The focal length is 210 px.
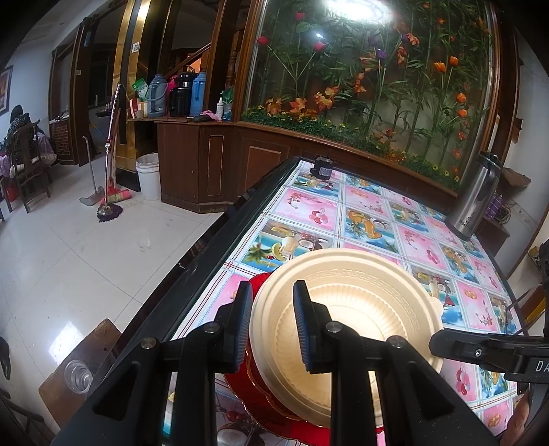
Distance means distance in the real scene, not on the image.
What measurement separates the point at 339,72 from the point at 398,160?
0.699 metres

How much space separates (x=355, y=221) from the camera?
0.448 metres

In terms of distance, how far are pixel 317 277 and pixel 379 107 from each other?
1405mm

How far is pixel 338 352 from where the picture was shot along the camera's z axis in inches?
2.51

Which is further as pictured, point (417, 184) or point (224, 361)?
point (417, 184)

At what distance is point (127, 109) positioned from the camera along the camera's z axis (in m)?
1.284

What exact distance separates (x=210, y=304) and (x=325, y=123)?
4.490 feet

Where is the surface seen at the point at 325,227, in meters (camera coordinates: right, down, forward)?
(0.100, -0.007, 0.401)

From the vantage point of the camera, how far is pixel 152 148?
1703 mm

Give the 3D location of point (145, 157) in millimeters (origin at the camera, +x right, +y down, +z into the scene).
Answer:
(-1172, -670, 1584)

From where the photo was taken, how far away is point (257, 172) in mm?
1493

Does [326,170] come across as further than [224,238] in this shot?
Yes

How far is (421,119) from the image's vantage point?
3.385ft

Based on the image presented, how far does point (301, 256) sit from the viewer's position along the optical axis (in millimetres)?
175

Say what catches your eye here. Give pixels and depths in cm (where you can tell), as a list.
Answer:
- red plates [261,388]
- steel thermos [477,196]
- glass [79,376]
- cream bowl [360,309]: 17.5 cm
- table [377,213]: 50.3 cm

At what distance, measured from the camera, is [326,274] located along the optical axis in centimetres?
18.0

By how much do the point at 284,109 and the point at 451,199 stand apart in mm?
1364

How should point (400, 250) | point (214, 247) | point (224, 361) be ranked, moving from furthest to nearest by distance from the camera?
1. point (400, 250)
2. point (214, 247)
3. point (224, 361)
